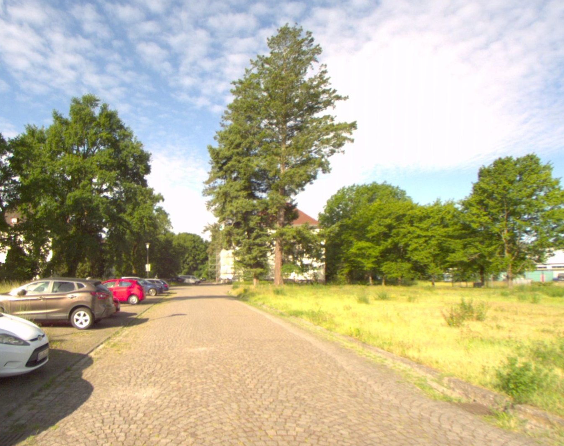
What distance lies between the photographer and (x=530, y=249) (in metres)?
37.1

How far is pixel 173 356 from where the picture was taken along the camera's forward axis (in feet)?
24.7

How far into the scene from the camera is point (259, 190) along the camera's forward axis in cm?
4546

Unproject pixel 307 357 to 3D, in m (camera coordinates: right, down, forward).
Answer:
(0.50, 2.87, 8.16)

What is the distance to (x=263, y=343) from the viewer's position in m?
9.31

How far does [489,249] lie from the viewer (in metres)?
36.6

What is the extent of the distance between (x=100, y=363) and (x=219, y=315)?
871cm

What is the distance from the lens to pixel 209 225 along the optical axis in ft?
159

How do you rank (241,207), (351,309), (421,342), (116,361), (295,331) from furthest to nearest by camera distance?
1. (241,207)
2. (351,309)
3. (295,331)
4. (421,342)
5. (116,361)

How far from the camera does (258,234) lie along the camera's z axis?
4456cm

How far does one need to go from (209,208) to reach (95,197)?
579 inches

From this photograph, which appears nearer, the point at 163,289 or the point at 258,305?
the point at 258,305

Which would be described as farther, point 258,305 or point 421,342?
point 258,305

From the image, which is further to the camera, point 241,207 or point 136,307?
point 241,207

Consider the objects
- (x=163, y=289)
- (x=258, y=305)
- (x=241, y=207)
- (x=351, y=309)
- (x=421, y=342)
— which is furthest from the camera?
(x=241, y=207)

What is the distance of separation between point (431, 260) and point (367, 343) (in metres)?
40.5

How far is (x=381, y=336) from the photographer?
10.5 m

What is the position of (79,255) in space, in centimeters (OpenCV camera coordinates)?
(-2562, 370, 4381)

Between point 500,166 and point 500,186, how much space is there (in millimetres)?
1596

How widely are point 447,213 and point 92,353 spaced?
45142mm

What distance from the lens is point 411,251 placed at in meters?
46.5

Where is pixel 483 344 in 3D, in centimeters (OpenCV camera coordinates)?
(419, 268, 918)

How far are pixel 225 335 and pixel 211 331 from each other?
0.78m
